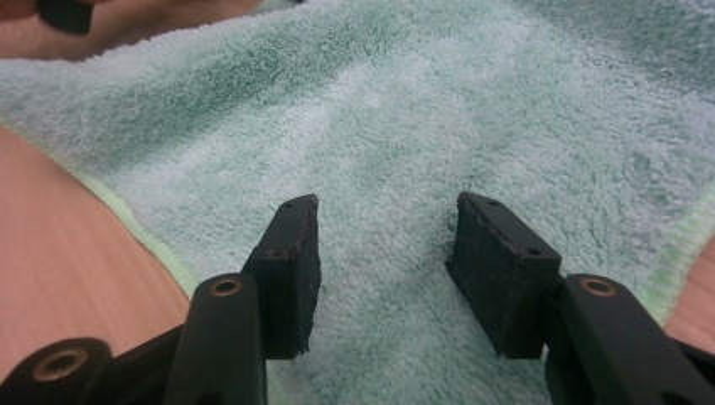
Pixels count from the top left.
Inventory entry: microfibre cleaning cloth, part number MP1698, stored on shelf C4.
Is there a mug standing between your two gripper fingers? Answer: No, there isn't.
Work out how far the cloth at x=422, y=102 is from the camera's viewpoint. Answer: Around 14.4 centimetres.
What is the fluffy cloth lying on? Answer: A wood-look surface
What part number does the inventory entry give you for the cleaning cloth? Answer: The part number is MP1698.
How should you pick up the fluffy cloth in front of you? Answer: Pinch a raised fold of it between your fingers and lift it gently.
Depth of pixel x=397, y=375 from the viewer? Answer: Close to 8.2 centimetres.
